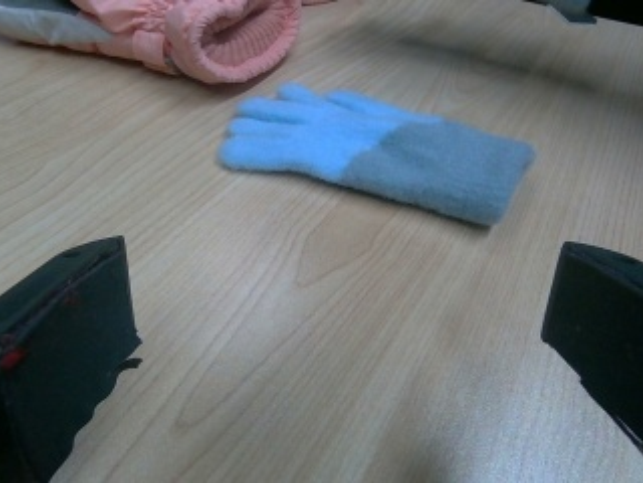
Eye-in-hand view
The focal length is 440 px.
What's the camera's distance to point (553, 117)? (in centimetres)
24.9 centimetres
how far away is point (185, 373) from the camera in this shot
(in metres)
0.127 metres
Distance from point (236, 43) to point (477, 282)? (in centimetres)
17.5 centimetres
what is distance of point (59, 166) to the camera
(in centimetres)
18.8 centimetres
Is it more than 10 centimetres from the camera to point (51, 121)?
Yes
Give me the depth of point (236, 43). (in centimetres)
23.3 centimetres
